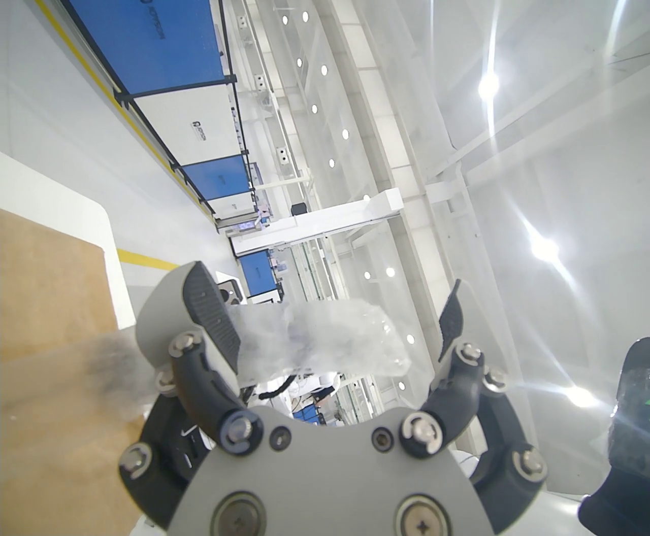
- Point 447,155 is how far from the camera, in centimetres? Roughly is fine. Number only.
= 436
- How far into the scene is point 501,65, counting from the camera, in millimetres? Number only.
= 3223
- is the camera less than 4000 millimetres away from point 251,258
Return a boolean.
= False
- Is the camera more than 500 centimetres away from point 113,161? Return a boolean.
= False
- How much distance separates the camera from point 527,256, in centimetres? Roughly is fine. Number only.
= 385
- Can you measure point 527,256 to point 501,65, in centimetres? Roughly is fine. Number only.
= 290
